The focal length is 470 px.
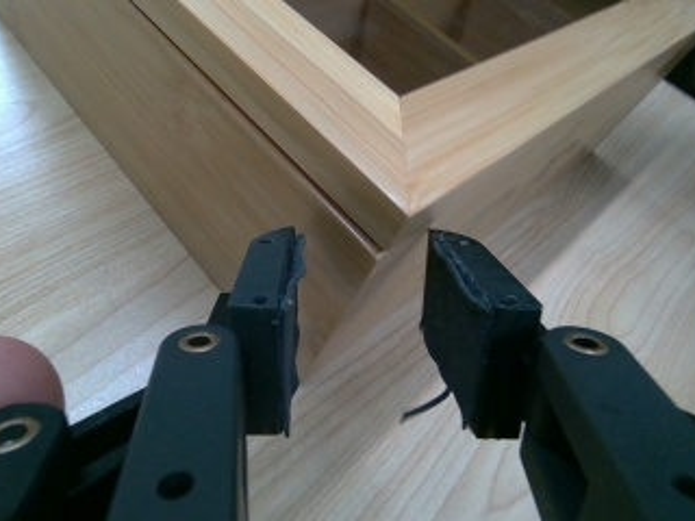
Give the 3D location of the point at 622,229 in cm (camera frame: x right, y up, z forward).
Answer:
(13.9, 1.6, 24.8)

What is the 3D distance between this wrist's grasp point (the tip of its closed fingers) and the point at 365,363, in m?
0.056

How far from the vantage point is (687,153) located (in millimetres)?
312

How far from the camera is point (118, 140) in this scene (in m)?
0.167

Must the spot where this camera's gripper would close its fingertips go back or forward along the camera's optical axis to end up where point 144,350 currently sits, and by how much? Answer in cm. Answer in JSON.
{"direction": "forward", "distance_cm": 2.9}

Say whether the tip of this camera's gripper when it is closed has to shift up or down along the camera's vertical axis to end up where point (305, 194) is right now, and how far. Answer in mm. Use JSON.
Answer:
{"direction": "up", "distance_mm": 22}

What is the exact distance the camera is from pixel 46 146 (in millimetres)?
174

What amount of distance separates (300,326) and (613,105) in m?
0.137

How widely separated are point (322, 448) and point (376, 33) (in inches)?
7.74

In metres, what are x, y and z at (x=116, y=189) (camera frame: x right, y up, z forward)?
(-0.088, 0.027, 0.173)

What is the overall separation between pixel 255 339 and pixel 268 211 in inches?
1.89

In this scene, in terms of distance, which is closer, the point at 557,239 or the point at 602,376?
the point at 602,376

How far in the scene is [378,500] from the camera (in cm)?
13.9

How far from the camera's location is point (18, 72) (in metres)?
0.191

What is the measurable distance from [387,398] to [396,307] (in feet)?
0.103

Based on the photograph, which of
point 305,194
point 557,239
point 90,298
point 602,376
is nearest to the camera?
point 602,376

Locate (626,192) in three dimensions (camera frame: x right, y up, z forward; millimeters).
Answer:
(153, 38, 269)

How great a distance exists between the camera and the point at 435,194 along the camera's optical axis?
0.293 feet

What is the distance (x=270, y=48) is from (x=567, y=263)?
0.572 ft

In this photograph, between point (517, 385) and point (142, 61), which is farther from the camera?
point (142, 61)

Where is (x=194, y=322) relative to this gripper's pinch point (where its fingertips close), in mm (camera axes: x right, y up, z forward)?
(-52, -13, 39)

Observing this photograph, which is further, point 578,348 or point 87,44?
point 87,44

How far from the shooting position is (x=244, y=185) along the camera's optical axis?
0.113 meters

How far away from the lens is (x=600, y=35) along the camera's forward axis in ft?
0.490

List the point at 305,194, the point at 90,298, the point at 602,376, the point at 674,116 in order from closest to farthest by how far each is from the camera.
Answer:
the point at 602,376, the point at 305,194, the point at 90,298, the point at 674,116

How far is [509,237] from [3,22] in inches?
9.88

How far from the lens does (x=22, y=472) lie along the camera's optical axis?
43mm
